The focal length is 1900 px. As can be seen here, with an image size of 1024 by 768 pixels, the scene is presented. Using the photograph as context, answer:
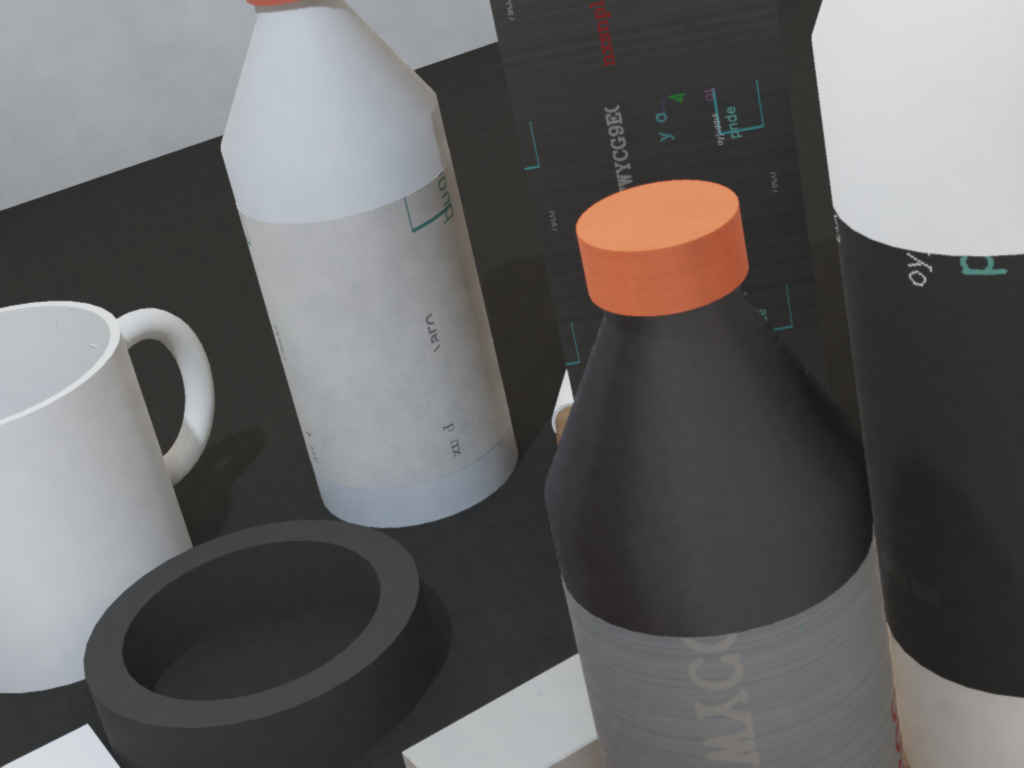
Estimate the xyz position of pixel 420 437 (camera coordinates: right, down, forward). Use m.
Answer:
(-0.029, 0.017, 0.602)

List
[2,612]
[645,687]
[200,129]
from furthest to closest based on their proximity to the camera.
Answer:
1. [200,129]
2. [2,612]
3. [645,687]

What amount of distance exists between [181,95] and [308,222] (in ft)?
1.434

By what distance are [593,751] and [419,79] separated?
0.220 m

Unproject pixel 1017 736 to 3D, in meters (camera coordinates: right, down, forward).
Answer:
(0.114, 0.080, 0.430)

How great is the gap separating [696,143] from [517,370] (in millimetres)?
213

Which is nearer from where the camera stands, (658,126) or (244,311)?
(658,126)

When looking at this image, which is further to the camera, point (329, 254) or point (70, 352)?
point (70, 352)

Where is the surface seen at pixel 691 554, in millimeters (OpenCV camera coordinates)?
(33, 31, 346)

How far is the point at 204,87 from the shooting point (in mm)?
982

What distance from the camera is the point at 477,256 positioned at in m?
0.794

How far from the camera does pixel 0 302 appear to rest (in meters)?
0.854

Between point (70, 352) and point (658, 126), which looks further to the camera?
point (70, 352)

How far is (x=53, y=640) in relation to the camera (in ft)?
1.864

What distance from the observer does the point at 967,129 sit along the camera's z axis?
0.360m

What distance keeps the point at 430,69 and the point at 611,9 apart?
551mm

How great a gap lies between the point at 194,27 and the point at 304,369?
1.379 feet

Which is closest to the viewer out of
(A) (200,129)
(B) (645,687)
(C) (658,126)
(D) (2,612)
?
(B) (645,687)

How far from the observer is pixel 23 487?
1.790 feet

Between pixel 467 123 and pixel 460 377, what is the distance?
35.8cm

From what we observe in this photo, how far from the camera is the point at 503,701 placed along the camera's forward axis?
0.495m

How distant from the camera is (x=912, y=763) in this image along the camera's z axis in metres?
0.467

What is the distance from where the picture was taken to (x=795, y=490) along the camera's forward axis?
34.8 cm
